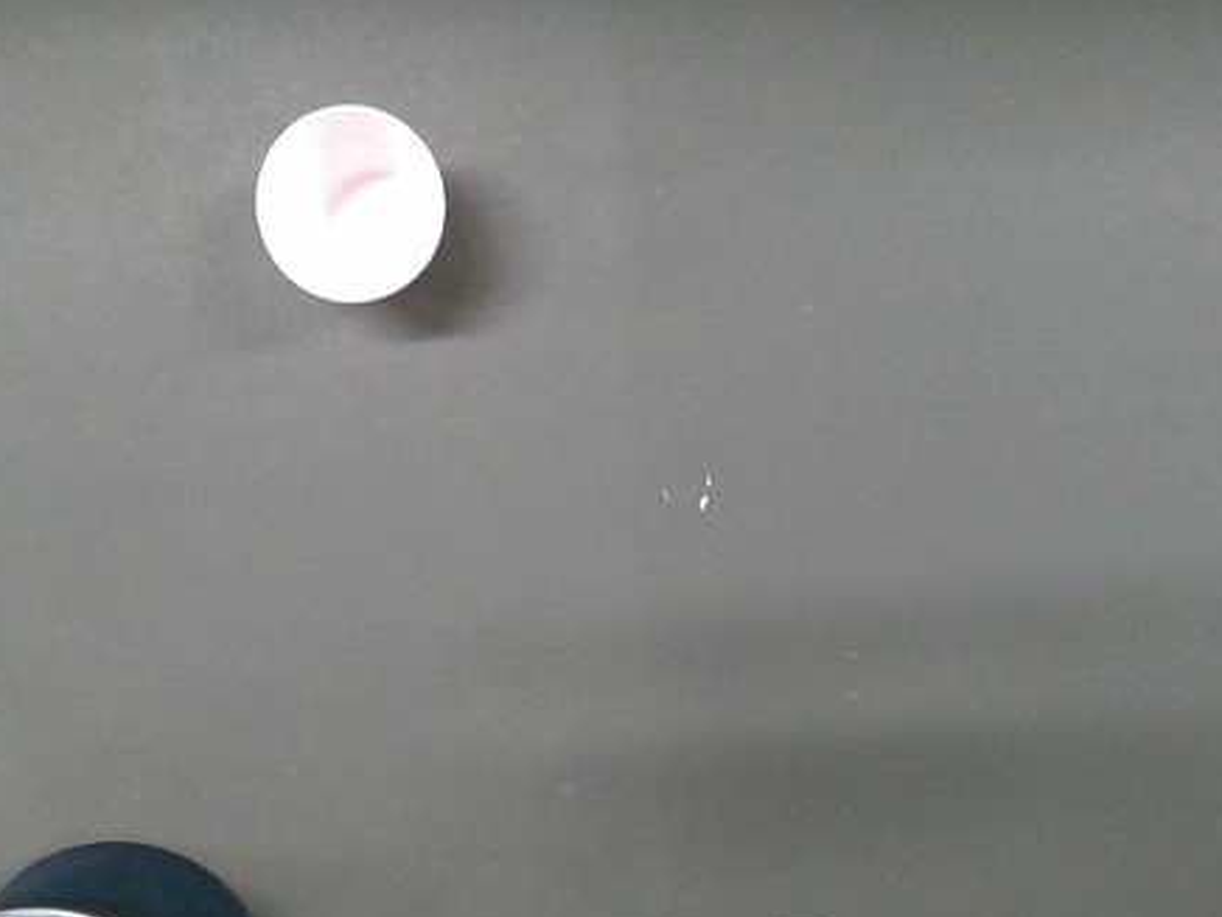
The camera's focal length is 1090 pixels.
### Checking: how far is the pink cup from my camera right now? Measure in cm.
about 45cm

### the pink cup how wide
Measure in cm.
about 8cm

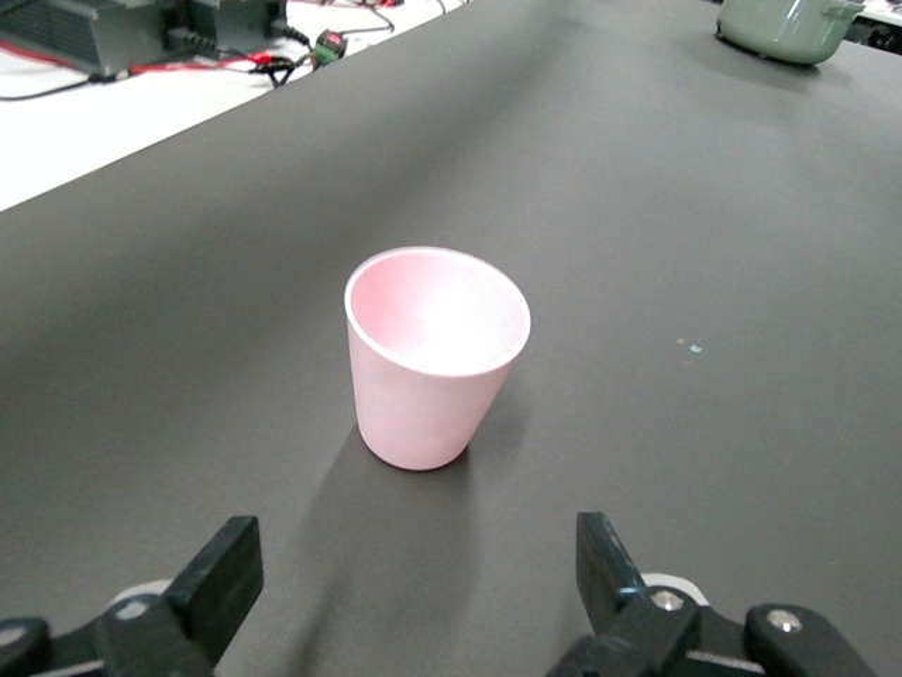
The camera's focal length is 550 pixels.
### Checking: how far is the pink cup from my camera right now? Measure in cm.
about 27cm

